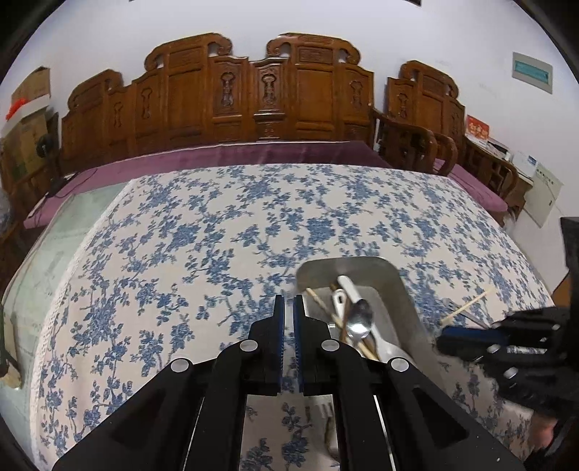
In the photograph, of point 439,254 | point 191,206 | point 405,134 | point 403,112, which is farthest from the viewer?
point 403,112

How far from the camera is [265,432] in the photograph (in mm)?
153

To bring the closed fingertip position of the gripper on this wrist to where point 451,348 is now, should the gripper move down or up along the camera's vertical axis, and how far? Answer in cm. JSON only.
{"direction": "down", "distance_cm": 4.0}

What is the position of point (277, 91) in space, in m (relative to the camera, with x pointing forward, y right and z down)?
(0.968, -0.064, -0.817)

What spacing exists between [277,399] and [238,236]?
249mm

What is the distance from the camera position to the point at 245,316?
0.814 ft

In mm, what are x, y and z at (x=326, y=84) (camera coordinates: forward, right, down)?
(966, 204, -883)

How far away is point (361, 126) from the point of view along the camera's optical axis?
109.2cm

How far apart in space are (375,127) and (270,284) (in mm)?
1179

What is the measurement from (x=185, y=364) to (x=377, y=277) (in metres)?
0.251

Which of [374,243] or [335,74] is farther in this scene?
[335,74]

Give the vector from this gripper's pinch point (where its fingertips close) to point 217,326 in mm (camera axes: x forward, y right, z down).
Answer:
(105, -82, 58)

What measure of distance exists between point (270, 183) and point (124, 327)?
0.402 meters

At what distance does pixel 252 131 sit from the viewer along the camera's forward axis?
105.6 centimetres

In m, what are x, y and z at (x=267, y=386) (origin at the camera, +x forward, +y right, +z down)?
(0.067, -0.008, 0.049)

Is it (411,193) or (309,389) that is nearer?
(309,389)

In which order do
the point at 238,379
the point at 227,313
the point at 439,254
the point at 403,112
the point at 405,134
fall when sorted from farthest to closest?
1. the point at 403,112
2. the point at 405,134
3. the point at 439,254
4. the point at 227,313
5. the point at 238,379

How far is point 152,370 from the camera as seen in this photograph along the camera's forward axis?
0.604ft

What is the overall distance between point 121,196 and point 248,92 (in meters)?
0.876

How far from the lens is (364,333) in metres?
0.215

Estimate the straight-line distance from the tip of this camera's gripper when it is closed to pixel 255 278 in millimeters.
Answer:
166

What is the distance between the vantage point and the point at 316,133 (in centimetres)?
109.4

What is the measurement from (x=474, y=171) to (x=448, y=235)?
50.11 inches

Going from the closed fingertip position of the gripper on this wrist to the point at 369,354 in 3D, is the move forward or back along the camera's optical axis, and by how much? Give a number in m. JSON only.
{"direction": "forward", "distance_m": 0.074}

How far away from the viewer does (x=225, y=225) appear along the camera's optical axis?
37.0 centimetres

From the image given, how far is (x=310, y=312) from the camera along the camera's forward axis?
0.250 meters

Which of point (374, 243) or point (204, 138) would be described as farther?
point (204, 138)
